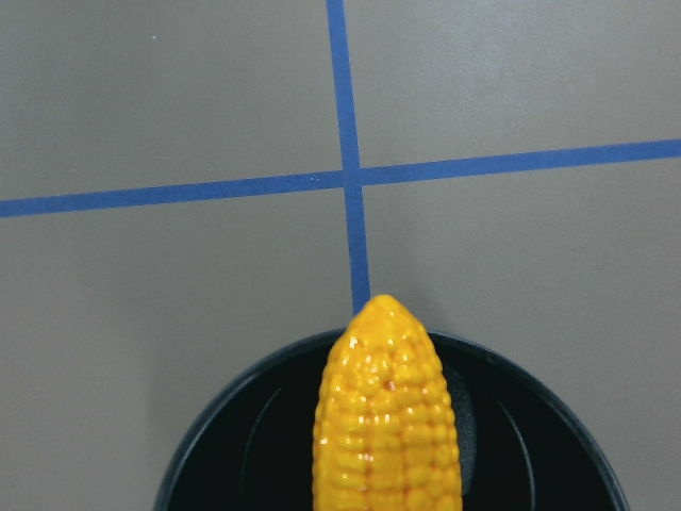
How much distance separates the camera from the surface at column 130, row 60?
The camera is 295 millimeters from the surface at column 130, row 60.

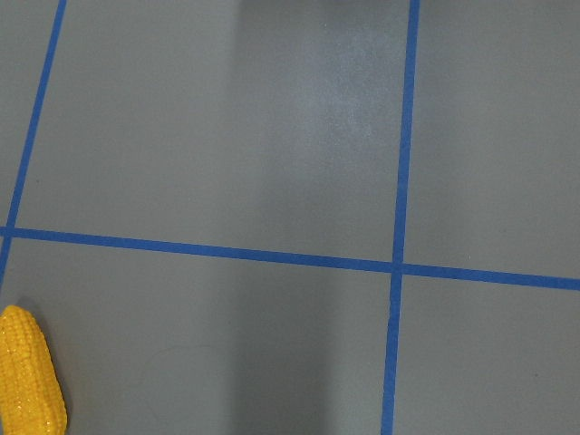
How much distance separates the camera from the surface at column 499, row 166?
The camera is 392 millimeters from the surface at column 499, row 166.

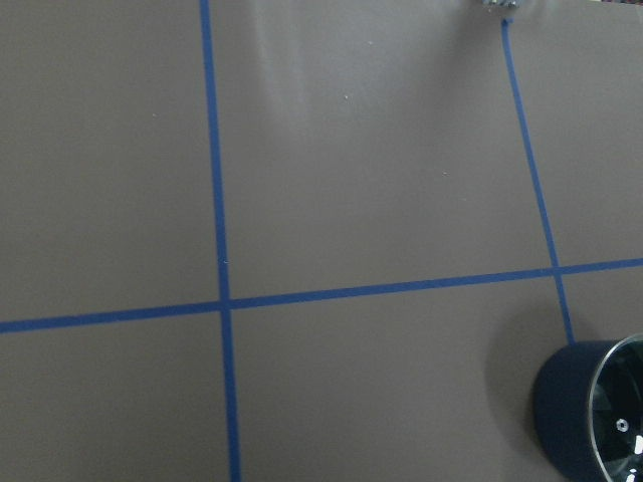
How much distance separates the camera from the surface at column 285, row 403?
The camera is 454 millimeters from the surface at column 285, row 403.

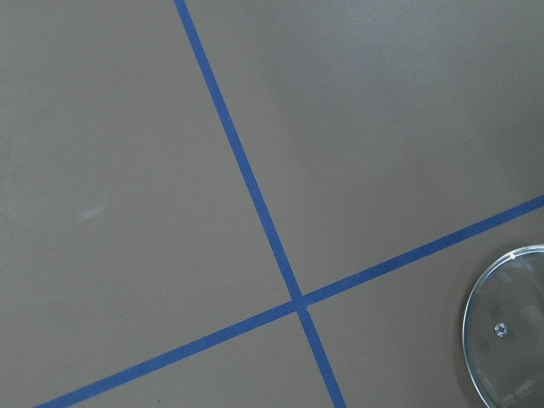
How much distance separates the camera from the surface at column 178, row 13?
The camera is 395 millimeters from the surface at column 178, row 13.

